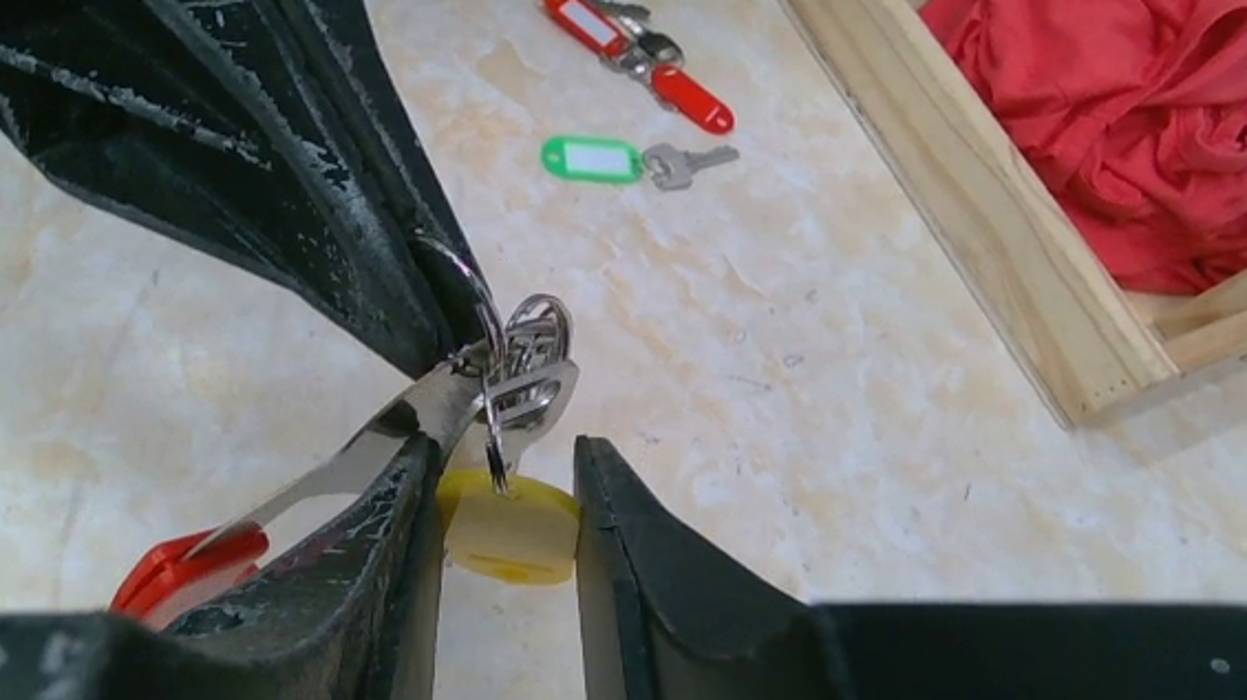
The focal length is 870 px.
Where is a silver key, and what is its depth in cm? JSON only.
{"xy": [669, 164], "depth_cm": 40.8}
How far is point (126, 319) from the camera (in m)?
0.31
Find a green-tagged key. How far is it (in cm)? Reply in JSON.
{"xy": [572, 157], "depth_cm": 39.3}
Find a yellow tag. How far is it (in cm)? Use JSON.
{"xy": [519, 537], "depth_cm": 12.6}
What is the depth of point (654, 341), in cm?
35.9
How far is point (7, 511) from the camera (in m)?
0.27
